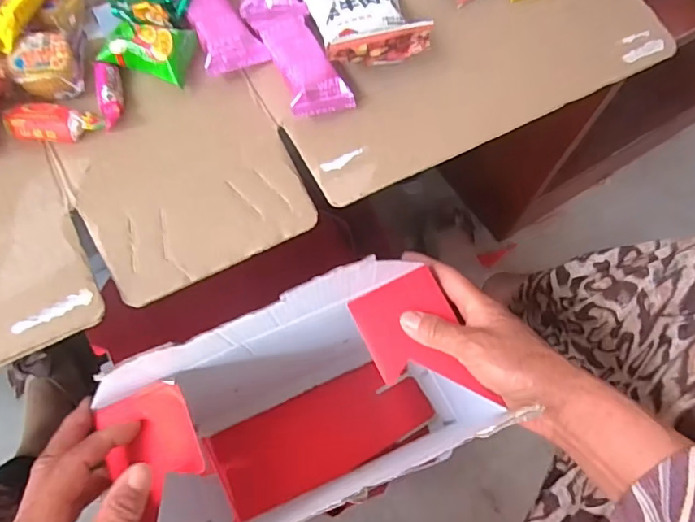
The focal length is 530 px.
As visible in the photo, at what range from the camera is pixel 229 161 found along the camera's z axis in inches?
14.02

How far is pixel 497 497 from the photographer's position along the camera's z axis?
28.25 inches

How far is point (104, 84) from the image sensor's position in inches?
13.75

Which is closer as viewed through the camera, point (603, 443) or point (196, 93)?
point (603, 443)

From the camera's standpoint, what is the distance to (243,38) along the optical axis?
1.210 feet

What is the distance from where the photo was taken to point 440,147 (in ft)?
1.22

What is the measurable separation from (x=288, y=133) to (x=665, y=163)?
0.89 meters

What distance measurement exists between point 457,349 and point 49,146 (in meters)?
0.30

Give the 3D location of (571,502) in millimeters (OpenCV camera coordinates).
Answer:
(173, 186, 404)

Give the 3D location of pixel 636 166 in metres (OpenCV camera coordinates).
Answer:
(0.534, -0.175, 0.968)

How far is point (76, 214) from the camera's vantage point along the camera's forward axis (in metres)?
0.33

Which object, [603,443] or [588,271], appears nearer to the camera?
[603,443]

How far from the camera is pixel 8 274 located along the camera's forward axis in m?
0.31

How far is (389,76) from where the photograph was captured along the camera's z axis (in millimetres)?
386

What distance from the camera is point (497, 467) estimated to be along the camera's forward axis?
0.73 m

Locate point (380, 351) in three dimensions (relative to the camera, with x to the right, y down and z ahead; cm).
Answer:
(2.5, 6.7, 38.8)

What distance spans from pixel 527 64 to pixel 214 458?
20.00 inches

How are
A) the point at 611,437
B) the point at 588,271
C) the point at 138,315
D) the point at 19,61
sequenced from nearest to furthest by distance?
the point at 611,437 → the point at 19,61 → the point at 588,271 → the point at 138,315

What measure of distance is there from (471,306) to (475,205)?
54.5 centimetres

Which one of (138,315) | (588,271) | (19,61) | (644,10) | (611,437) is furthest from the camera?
(138,315)

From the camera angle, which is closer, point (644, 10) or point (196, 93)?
point (196, 93)

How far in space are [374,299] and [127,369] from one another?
177 mm

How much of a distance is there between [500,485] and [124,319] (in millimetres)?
545
